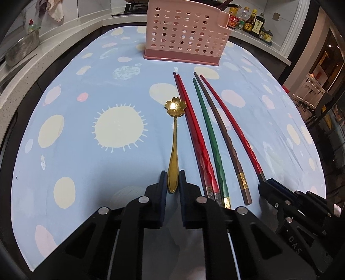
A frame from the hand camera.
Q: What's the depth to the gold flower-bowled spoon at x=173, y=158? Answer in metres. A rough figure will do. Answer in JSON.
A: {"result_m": 0.14}
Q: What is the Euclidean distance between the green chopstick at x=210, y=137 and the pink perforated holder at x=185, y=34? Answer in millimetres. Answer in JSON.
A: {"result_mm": 215}
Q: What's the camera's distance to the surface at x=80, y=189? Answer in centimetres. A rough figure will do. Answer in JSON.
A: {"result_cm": 10}
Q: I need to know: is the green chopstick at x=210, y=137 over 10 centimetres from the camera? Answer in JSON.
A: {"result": true}
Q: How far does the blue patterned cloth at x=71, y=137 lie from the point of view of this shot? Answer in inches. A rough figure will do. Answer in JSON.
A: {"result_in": 5}
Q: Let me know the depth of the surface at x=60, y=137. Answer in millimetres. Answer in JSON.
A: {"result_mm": 127}
